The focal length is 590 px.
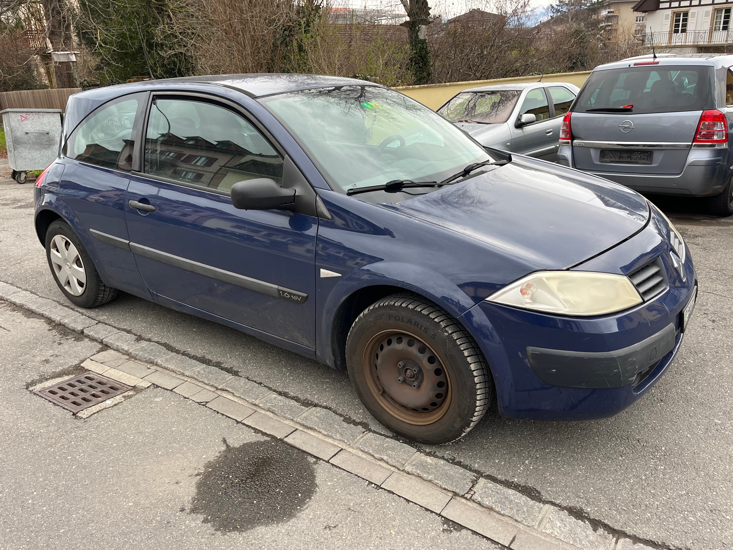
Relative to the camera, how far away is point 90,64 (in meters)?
22.9

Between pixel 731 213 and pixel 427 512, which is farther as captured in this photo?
pixel 731 213

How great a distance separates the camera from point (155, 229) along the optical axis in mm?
3623

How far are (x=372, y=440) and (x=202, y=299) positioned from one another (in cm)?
140

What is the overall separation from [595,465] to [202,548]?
1746 millimetres

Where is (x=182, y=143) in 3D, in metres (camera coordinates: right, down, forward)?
(-1.11, -0.80, 3.57)

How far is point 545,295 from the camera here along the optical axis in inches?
93.7

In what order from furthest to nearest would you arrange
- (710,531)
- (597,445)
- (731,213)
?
(731,213) → (597,445) → (710,531)

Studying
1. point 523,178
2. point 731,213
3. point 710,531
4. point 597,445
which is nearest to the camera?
point 710,531

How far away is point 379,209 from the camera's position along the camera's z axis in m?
2.78

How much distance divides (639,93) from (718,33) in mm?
51192

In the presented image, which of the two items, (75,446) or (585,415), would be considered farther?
(75,446)

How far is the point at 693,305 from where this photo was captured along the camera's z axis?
9.80 feet

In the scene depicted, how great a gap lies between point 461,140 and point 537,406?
6.34ft

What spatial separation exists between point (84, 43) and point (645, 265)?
2374cm

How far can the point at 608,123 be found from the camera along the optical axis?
251 inches

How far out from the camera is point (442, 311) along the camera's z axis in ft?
8.54

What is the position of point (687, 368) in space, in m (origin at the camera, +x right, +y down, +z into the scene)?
(1.88, 0.54, 3.44)

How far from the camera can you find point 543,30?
19.1 metres

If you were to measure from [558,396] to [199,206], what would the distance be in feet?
7.09

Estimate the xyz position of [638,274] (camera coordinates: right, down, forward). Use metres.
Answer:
(1.19, 0.00, 2.58)

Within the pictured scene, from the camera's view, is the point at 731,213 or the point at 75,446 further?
the point at 731,213

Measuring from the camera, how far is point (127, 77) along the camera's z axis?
1847 centimetres
